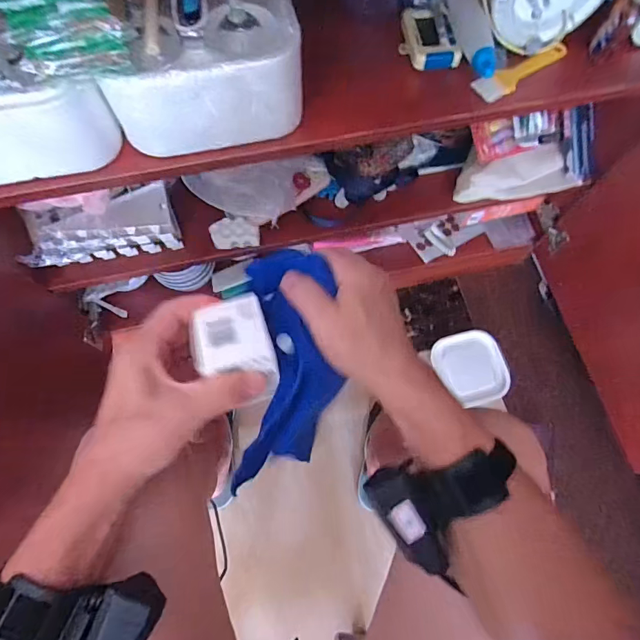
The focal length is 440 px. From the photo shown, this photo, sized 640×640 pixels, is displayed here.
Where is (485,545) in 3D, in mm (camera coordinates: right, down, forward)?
(109, 149, 290)

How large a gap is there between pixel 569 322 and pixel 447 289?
0.238 metres

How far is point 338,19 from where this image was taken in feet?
1.702

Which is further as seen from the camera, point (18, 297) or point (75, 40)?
point (18, 297)

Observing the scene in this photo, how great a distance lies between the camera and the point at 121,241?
60.4 cm

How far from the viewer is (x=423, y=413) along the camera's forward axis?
303 millimetres

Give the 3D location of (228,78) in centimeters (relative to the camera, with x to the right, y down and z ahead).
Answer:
(-8.2, -21.5, 39.1)

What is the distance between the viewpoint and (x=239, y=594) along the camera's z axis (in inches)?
29.38

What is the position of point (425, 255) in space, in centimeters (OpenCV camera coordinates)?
(21.3, -13.0, 88.6)

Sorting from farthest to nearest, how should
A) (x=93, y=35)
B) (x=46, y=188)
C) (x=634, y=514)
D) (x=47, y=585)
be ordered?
(x=634, y=514), (x=46, y=188), (x=93, y=35), (x=47, y=585)

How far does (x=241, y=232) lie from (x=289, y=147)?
0.192m

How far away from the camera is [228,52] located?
410 millimetres

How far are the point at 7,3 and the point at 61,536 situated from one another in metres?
0.372

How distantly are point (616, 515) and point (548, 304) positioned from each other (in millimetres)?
430

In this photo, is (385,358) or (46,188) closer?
(385,358)

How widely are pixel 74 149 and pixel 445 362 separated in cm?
65.8

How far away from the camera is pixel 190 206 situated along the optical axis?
69.7 centimetres

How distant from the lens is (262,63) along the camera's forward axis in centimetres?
39.6

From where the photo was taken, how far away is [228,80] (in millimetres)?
393

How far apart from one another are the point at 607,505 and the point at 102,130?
1.050 metres

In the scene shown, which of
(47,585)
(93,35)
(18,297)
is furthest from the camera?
(18,297)

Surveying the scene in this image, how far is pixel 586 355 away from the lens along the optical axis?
0.813 m

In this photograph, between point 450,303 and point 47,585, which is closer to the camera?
point 47,585
